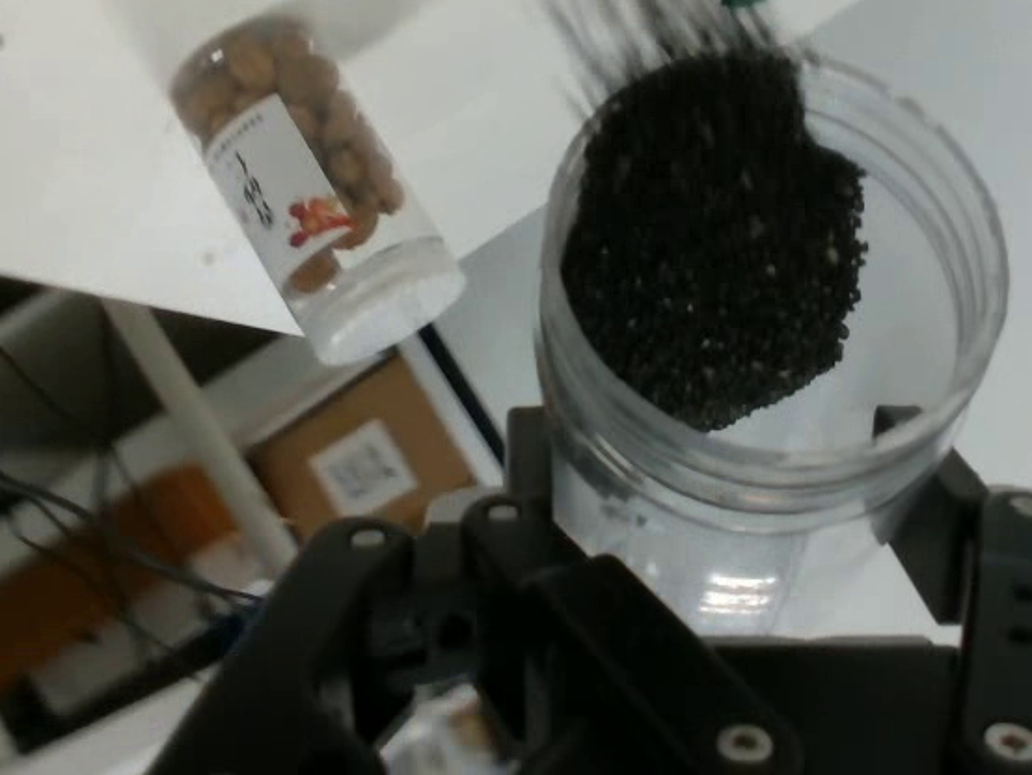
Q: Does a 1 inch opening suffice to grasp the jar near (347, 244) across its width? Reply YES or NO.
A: NO.
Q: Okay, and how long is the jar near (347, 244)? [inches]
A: It's 5.1 inches long.
